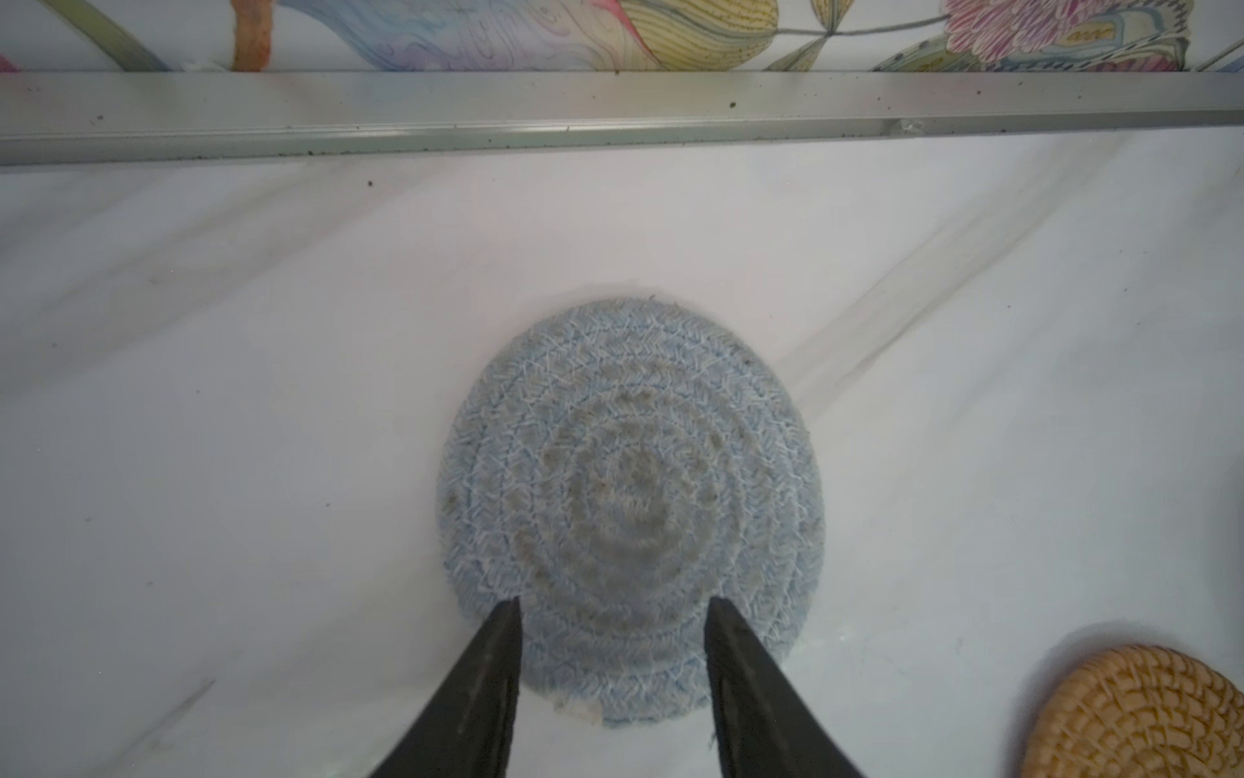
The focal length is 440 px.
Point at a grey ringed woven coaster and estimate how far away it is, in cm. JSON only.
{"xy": [628, 490], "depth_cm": 12.2}
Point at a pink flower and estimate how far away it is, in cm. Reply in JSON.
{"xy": [1000, 28], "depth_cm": 18.5}
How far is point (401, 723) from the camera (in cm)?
10.4
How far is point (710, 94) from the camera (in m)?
0.169
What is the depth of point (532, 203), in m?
0.134
